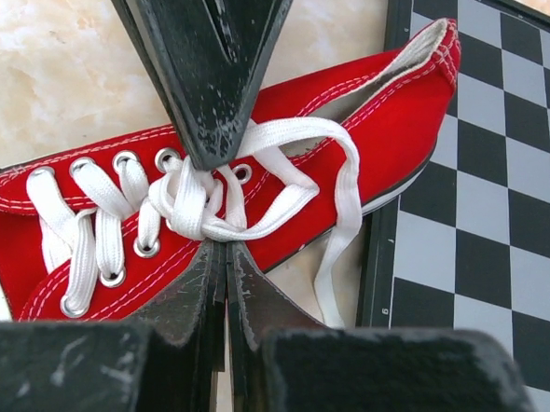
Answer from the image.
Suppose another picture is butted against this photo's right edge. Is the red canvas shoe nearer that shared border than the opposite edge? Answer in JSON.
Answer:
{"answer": "no"}
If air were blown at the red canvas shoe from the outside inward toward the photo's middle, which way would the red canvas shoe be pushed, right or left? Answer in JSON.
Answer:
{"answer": "right"}
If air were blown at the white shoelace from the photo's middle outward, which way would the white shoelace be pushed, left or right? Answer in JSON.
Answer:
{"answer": "left"}
